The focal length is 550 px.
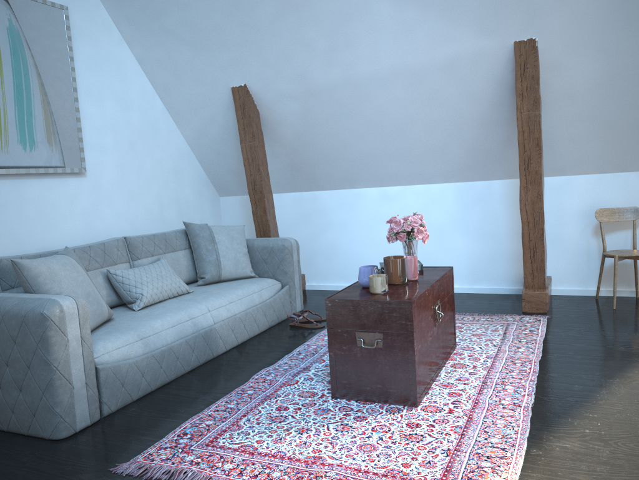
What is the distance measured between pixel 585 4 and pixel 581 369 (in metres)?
2.17

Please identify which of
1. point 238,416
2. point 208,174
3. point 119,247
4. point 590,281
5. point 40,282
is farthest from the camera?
point 208,174

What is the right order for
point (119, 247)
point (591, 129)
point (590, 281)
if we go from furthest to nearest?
point (590, 281), point (591, 129), point (119, 247)

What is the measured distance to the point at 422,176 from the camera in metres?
4.75

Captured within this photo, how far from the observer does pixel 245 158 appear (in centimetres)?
472

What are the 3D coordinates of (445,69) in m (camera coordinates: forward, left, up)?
(3.94, -0.90, 1.22)

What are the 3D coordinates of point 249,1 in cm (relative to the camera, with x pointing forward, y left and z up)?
(396, 50, 170)

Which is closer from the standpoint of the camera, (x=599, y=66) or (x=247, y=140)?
(x=599, y=66)

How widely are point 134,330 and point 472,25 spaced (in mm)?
2838

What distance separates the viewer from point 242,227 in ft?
14.5

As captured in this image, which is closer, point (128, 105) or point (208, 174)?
point (128, 105)

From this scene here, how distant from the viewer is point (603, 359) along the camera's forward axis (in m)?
2.94

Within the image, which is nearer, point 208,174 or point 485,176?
point 485,176

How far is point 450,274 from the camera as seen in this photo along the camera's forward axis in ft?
10.5

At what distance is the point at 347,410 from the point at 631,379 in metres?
1.37

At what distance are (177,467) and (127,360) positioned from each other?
843 mm

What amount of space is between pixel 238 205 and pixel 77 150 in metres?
1.87

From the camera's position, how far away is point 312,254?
5.35m

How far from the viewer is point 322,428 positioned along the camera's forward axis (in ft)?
7.71

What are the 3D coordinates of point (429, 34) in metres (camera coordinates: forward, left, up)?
(3.78, -0.75, 1.40)

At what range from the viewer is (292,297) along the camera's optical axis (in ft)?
14.3

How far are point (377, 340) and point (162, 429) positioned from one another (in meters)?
1.03

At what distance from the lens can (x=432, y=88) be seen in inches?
161
